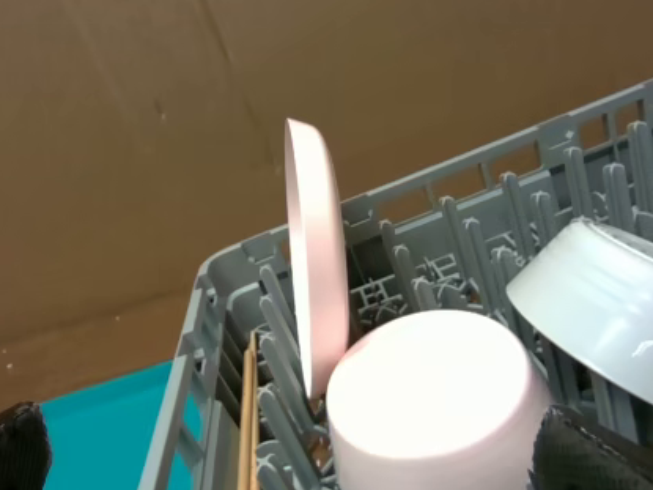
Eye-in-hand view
the surface at (x=453, y=164) depth from viewpoint (meters) ... 0.454
the plate at (x=315, y=254) depth value (meters) ... 0.263
front-most of the surface at (x=320, y=341), the surface at (x=11, y=178) ... surface at (x=320, y=341)
3D dist the plate at (x=315, y=254) to the surface at (x=11, y=178) (meters) ... 0.555
depth at the surface at (x=8, y=348) (meters) ... 0.734
